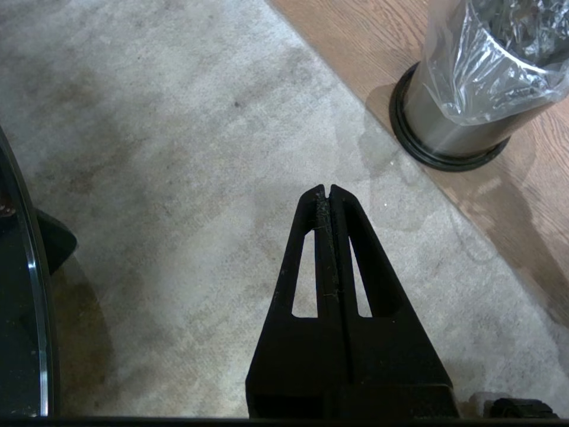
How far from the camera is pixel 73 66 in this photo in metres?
0.793

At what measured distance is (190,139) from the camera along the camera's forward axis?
2.466ft

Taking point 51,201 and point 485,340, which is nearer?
point 485,340

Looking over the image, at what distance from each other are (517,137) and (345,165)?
0.343 meters

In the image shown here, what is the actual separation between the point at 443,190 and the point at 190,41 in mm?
586

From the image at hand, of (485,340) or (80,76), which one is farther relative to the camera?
(80,76)

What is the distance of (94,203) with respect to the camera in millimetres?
730

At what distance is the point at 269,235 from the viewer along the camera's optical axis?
70.7 cm

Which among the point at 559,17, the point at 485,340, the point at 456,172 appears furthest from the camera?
the point at 456,172

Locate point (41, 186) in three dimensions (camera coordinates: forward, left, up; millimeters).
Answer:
(740, 461, 51)

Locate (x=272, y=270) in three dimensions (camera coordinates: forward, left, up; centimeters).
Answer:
(69.3, 2.1, -10.4)

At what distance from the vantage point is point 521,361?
64.7 centimetres

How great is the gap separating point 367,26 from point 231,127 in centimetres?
35.6

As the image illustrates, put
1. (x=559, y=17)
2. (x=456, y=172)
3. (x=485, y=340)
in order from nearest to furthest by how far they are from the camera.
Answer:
(x=559, y=17) → (x=485, y=340) → (x=456, y=172)

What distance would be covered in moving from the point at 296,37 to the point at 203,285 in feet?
1.734

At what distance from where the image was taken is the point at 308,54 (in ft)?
2.574

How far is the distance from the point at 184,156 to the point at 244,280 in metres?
0.264

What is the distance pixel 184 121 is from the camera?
0.760 m

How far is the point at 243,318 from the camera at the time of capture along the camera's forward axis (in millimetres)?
676

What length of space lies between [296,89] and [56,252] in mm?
527

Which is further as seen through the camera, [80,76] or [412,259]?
[80,76]

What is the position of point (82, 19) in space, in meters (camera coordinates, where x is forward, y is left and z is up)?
(0.816, 0.421, 0.406)

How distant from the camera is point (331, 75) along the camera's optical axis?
0.774 meters
